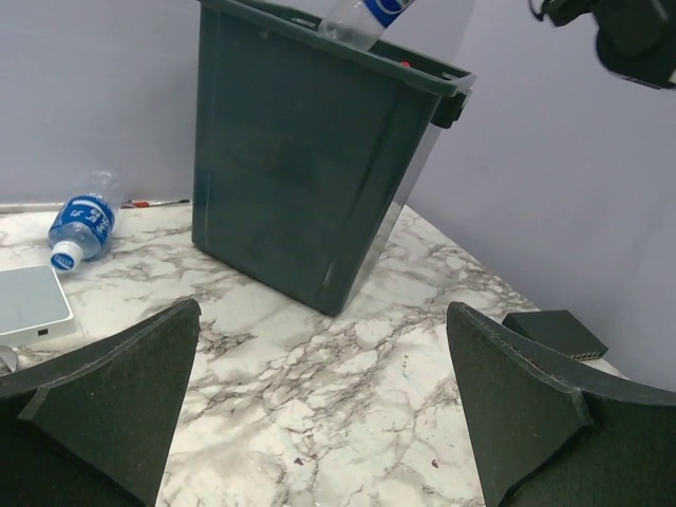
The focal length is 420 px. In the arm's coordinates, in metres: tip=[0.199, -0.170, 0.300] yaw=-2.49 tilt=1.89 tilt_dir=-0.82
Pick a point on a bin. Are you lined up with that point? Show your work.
Bin: pixel (318, 129)
Spot straight below the gripper: below the image
Gap right in the image ≈ -0.013 m
Gap up in the image ≈ 0.349 m
Image right, in the arm's axes = (cos(yaw), sin(yaw)) = (cos(-2.49), sin(-2.49)) = (-0.795, -0.606)
Image up, in the arm's axes = (-sin(yaw), cos(yaw)) = (0.606, -0.795)
Move = gap right * image right + gap up * image up = -0.013 * (-0.795, -0.606) + 0.349 * (0.606, -0.795) = (0.222, -0.270) m
Target = tip + move = (0.199, -0.170) + (0.222, -0.270) = (0.421, -0.440) m
Length of the move = sqrt(0.222^2 + (-0.270)^2) = 0.350 m
Lined up (within 0.02 m)? 0.350 >= 0.02, so no
